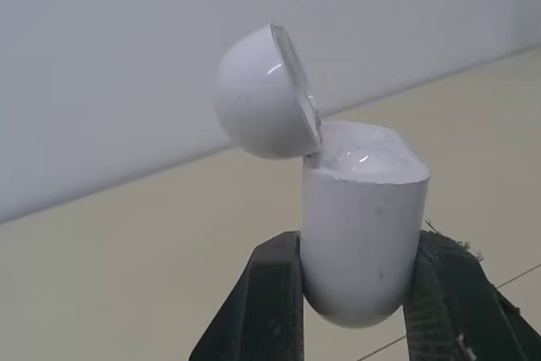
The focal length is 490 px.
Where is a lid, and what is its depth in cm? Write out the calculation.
Location: (266, 111)
Endpoints: (242, 39), (282, 157)
Size in pixels = √((282 - 242)² + (157 - 39)²) = 125 px
Actual size ≈ 1.9 cm
Depth = focal length × actual size / size in pixels = 490 × 1.9 / 125 = 7.4 cm
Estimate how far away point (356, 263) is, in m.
0.079
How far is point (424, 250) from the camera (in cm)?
8.1
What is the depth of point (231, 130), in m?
0.075
